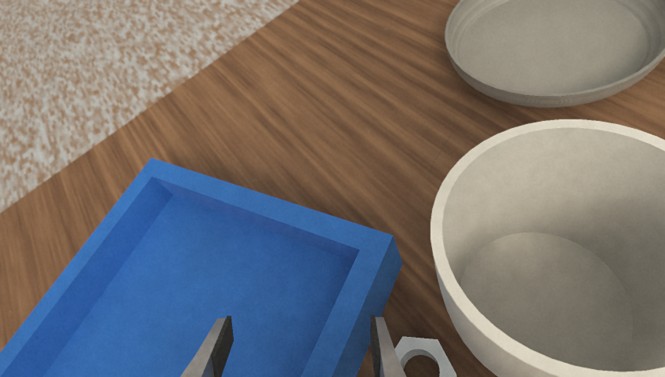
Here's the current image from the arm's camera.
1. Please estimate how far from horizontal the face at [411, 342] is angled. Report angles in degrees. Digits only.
0
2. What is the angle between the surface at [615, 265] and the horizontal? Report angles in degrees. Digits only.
81
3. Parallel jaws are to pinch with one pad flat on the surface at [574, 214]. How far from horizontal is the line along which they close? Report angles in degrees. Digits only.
6
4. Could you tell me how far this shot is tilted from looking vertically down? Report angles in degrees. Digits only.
36
